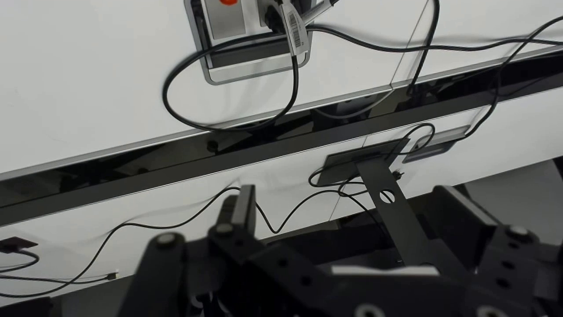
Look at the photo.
I'd like the distance from the camera to the spot at pixel [173, 259]. (Unit: millimetres)
Answer:
96 mm
Depth estimate for the spot at pixel [18, 204], please. (Unit: millimetres)
Answer:
642 mm
What's the camera-distance offset of the spot at pixel [316, 192] beyond the spot at pixel [286, 153] in millimetres?
Answer:
287 mm
The spot at pixel [407, 130] or the spot at pixel [176, 142]: which one is nearer the camera?
Answer:
the spot at pixel [176, 142]
Tell me the distance from the viewpoint to the spot at pixel [157, 57]. (Unit: millimetres)
Answer:
428 mm
how far away is the spot at pixel [176, 142] from the spot at pixel [407, 130]
(Unit: millimetres)
Answer:
562 mm
